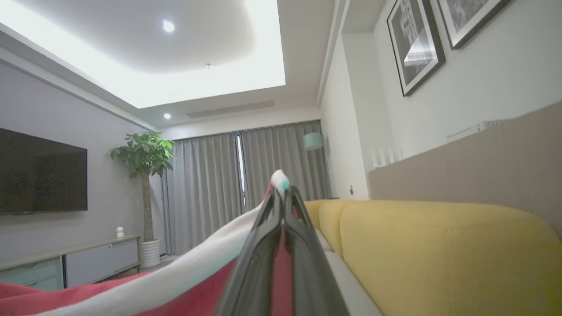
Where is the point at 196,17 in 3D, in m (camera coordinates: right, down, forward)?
(-0.751, -1.391, 1.865)

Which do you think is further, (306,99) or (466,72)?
(306,99)

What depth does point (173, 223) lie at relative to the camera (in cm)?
371.1

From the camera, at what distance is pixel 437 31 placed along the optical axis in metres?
1.110

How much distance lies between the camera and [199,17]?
186.7 centimetres

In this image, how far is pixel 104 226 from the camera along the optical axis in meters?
2.600

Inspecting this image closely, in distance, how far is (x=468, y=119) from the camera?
1.003 meters

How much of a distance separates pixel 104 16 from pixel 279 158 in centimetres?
269.1

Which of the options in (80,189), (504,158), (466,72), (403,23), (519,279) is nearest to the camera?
(519,279)

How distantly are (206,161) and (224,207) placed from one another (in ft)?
2.885

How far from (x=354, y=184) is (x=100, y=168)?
3.023m

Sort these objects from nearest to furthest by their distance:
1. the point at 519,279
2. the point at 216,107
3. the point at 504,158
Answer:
the point at 519,279
the point at 504,158
the point at 216,107

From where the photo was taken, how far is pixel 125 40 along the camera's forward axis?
2.026m

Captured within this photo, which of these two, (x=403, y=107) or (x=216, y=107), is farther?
(x=216, y=107)

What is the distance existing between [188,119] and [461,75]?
381.2 cm

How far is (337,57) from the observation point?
2153 mm

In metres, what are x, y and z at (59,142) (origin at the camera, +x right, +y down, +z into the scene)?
(-2.250, -0.335, 2.110)

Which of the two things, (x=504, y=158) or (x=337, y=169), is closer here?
(x=504, y=158)

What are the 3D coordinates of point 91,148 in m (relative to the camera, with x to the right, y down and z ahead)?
(-2.299, -0.335, 2.556)

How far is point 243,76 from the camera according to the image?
273.4 cm

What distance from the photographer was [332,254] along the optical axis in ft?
4.706

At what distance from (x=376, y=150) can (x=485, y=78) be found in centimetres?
89.3

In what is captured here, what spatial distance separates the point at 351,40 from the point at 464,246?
200.6 cm
